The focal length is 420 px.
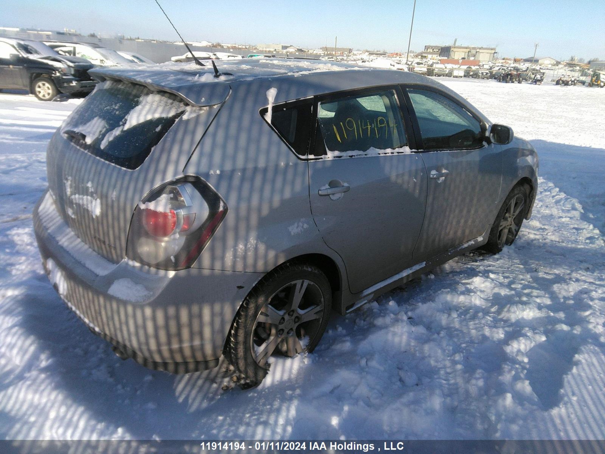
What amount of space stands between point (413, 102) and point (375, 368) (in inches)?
73.4

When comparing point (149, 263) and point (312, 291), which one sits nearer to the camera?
point (149, 263)

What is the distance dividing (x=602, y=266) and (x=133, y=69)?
14.1 ft

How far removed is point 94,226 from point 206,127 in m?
0.80

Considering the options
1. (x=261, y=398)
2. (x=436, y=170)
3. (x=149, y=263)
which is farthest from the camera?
(x=436, y=170)

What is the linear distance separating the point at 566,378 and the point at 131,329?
246 centimetres

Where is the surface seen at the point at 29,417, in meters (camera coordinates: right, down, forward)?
(-1.37, 0.96, 2.12)

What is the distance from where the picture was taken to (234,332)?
2.19m

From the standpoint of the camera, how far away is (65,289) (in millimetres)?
2328

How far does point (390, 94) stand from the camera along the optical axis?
2.91m

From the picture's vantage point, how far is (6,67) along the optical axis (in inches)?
456

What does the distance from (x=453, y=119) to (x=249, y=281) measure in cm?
236

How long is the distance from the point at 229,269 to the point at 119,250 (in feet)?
1.86

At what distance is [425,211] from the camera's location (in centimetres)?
304

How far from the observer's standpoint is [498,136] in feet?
11.9

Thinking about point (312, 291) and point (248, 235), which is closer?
point (248, 235)

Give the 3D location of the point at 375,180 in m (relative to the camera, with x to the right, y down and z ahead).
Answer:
(0.46, -0.29, 2.64)

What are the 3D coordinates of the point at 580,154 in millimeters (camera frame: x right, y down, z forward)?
(5480, -1420, 8258)

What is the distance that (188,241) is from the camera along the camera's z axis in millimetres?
1935

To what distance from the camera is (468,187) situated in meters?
3.37

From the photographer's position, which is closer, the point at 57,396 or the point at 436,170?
the point at 57,396

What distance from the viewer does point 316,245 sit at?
2367 millimetres

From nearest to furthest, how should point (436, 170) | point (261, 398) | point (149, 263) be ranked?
1. point (149, 263)
2. point (261, 398)
3. point (436, 170)
